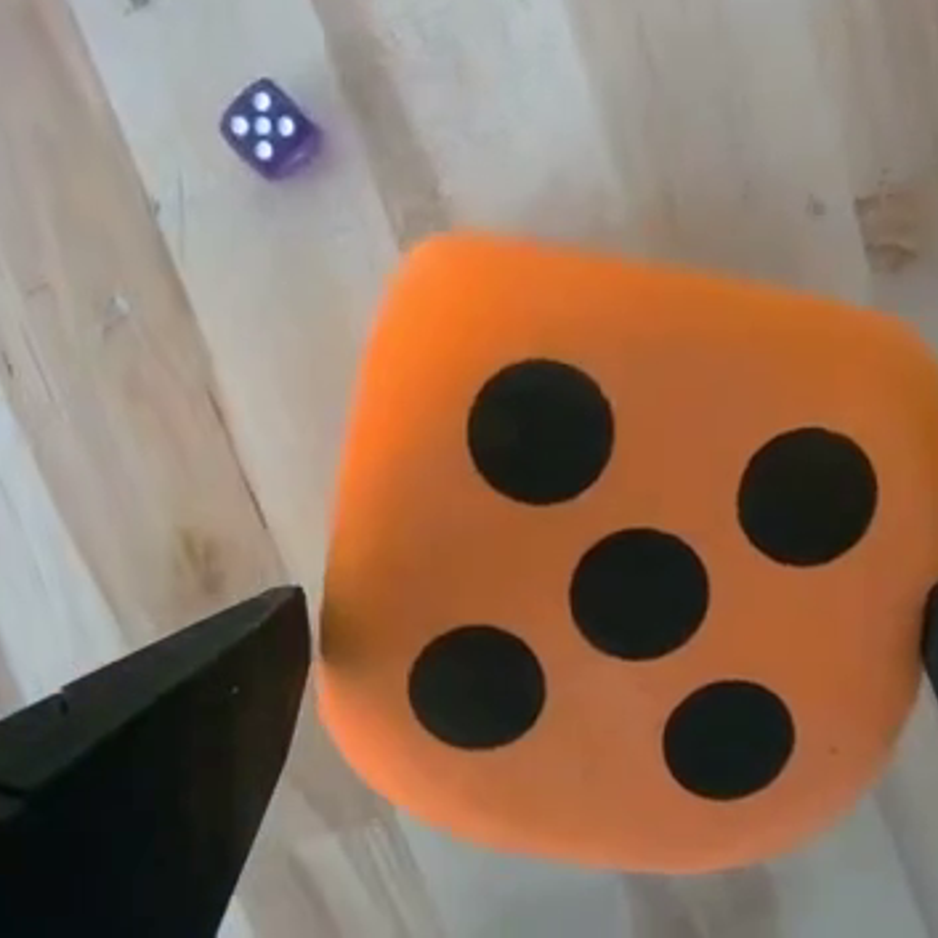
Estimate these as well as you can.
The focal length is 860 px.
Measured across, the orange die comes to 6.9cm.
